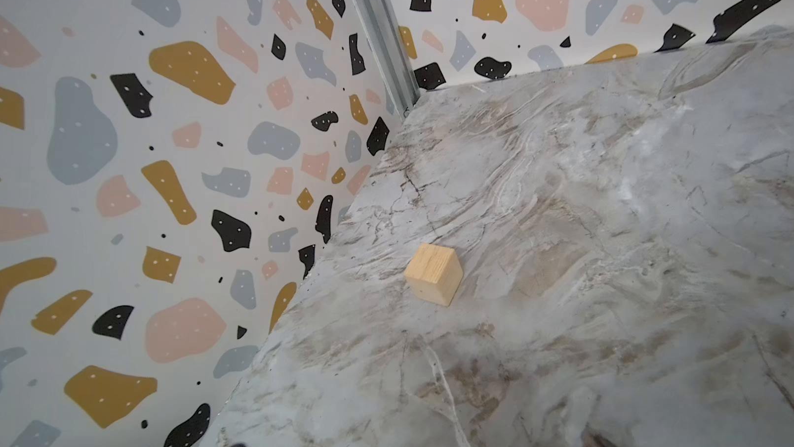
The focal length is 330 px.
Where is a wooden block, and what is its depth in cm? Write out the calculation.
Position in the image: (434, 271)
Opposite edges: (422, 298), (446, 247)
Apparent span = sqrt((446 - 422)**2 + (298 - 247)**2) = 56 px
Physical span ~ 4.0 cm
Distance = focal length * physical span / apparent span = 330 * 4.0 / 56 = 23.6 cm
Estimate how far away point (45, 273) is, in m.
0.216
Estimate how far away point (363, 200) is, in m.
0.368
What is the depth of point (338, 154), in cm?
41.8
